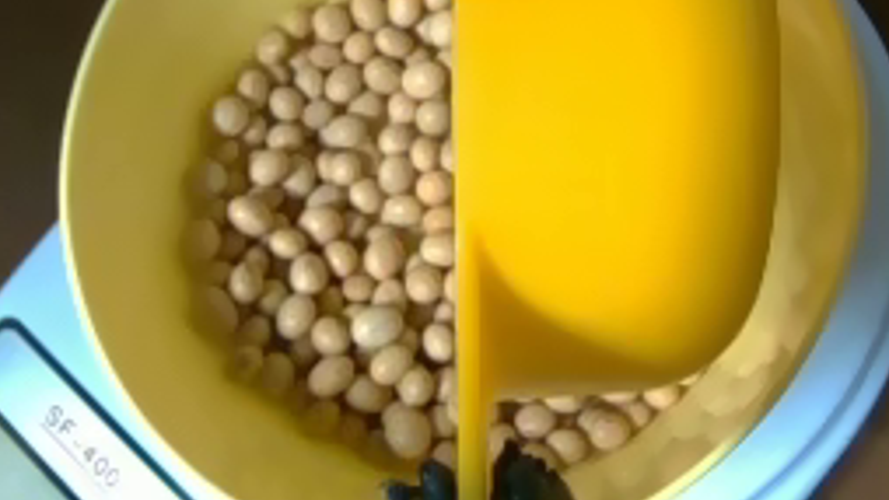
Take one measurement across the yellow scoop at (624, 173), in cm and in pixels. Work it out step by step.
Actual span ≈ 2.9 cm
Edges: (463, 173), (775, 173)
Span in pixels = 775 - 463 = 312 px
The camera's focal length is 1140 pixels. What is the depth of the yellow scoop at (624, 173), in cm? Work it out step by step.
Distance = focal length * actual span / span in pixels = 1140 * 2.9 / 312 = 10.6 cm
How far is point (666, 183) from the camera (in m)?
0.099
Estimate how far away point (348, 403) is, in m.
0.190
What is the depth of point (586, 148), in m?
0.099
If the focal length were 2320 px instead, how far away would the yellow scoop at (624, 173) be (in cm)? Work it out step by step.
Distance = focal length * actual span / span in pixels = 2320 * 2.9 / 312 = 21.6 cm
